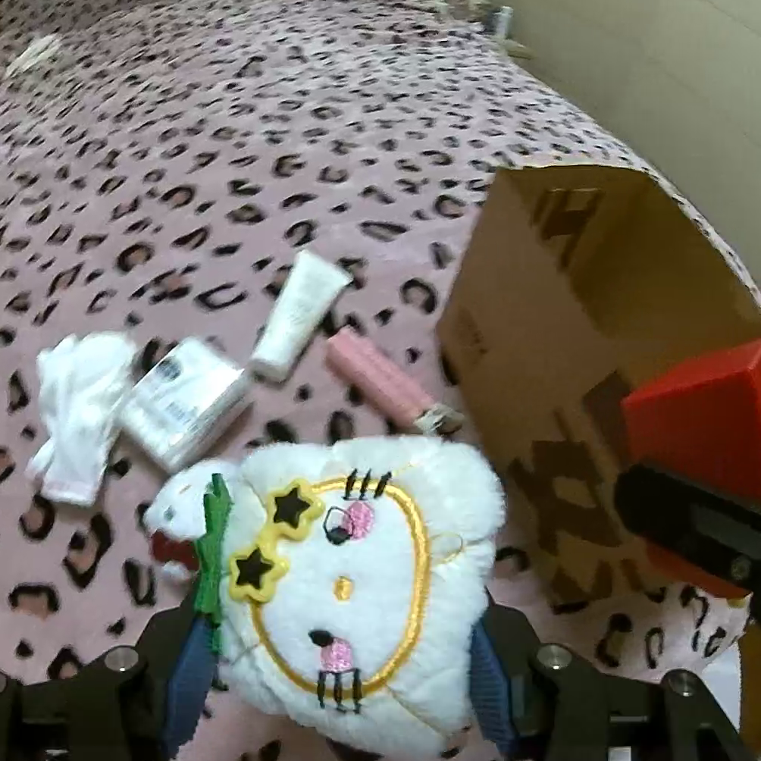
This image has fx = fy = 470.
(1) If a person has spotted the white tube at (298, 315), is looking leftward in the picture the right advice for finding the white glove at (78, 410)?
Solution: Yes
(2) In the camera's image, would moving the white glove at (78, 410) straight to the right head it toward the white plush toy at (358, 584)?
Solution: Yes
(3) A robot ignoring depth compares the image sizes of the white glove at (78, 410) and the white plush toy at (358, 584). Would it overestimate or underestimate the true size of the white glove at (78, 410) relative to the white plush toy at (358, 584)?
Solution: Underestimate
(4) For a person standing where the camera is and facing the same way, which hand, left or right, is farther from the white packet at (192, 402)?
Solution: Right
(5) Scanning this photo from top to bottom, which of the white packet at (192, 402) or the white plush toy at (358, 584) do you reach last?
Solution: The white plush toy
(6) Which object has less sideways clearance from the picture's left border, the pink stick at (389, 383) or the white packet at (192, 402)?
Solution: The white packet
